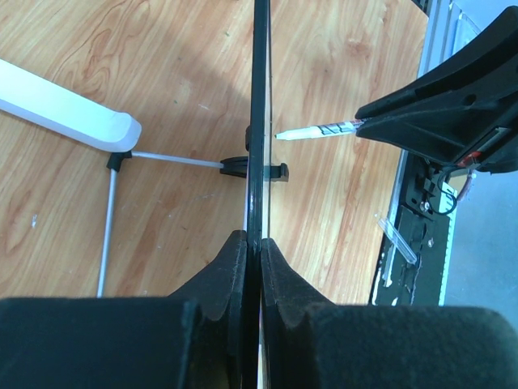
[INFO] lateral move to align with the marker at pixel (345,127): Right: 0.072 m
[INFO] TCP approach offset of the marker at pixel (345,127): 0.147 m
